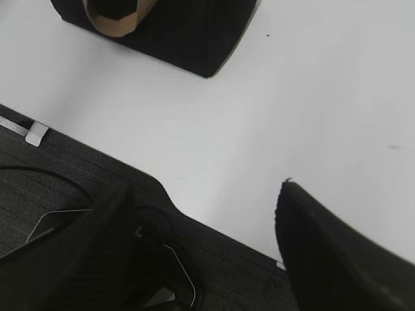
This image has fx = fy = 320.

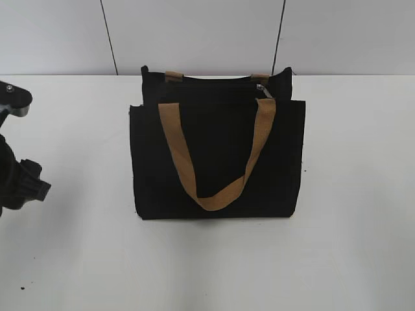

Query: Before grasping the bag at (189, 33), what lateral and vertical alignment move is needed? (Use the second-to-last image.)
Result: 14 mm to the left; 37 mm up
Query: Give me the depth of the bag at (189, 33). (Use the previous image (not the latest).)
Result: ~363 mm
